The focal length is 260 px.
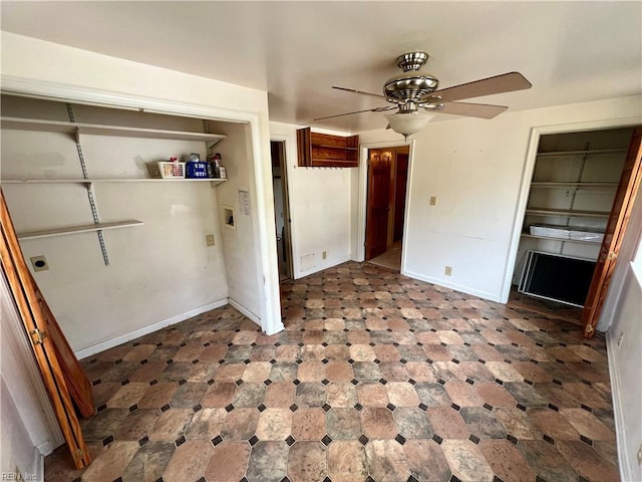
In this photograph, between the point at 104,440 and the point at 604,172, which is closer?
the point at 104,440

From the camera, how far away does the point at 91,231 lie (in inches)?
83.7

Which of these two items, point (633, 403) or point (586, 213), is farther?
point (586, 213)

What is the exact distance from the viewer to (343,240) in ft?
15.0

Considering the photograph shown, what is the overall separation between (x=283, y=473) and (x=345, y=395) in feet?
2.05

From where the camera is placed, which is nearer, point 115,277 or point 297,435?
point 297,435

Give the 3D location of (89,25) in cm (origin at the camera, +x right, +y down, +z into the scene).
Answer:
(-100, -93, 110)

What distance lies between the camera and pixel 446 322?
8.97ft

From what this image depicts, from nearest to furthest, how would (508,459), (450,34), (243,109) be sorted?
1. (450,34)
2. (508,459)
3. (243,109)

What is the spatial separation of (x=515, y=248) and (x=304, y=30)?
122 inches

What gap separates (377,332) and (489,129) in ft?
8.45

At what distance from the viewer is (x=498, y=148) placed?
287 cm

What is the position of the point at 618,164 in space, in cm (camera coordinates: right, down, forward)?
(325, -84, 279)

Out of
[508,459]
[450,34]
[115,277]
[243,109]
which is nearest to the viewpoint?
[450,34]

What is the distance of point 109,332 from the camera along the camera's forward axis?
237cm

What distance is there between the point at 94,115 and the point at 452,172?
12.1 ft

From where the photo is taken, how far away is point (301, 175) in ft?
12.1

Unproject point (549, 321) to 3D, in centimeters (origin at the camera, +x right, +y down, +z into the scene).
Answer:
(244, 86, 272)

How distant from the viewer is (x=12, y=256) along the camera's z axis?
1.14 meters

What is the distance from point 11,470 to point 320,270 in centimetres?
345

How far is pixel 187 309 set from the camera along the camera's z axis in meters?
2.84

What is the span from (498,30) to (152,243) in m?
2.97

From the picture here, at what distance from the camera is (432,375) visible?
2.03 meters
